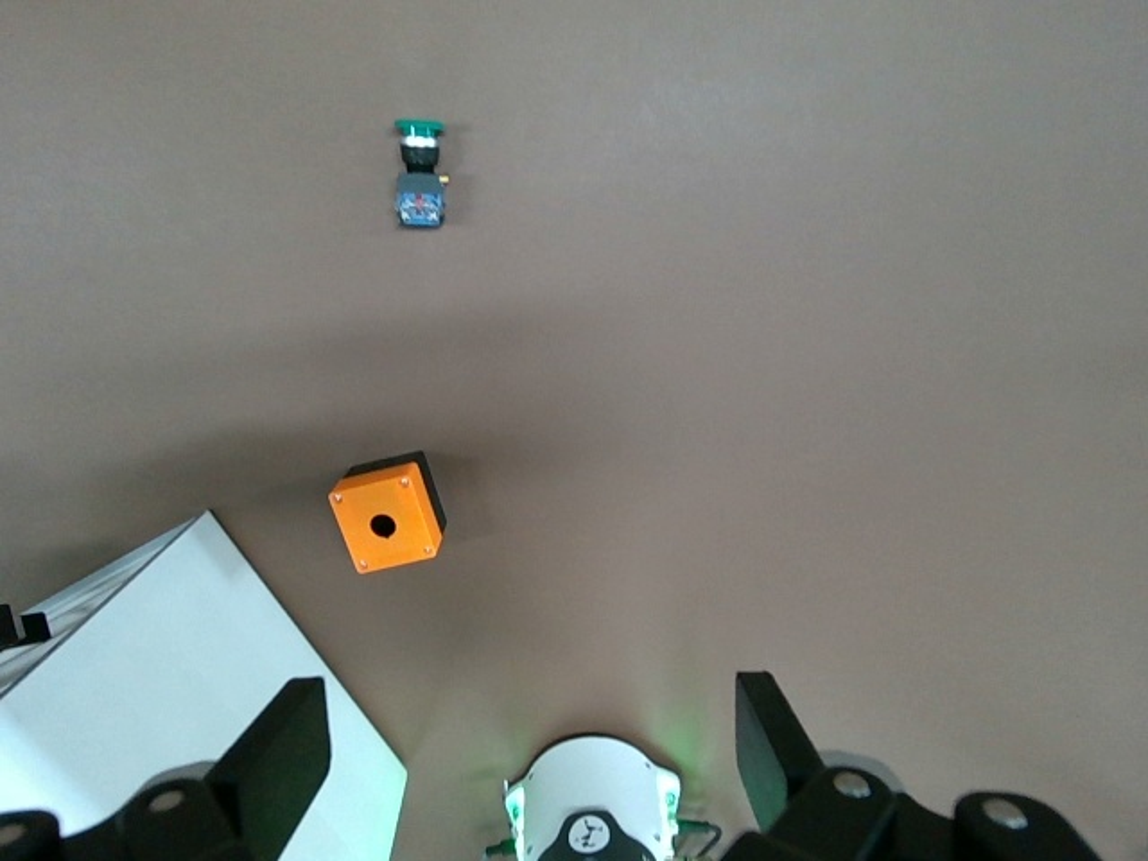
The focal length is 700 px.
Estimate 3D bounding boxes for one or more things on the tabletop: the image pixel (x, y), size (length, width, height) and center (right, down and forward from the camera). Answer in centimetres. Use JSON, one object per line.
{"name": "orange box", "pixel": [388, 513], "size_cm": [8.6, 8.3, 6.3], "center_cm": [-15.8, 6.5, 61.5]}

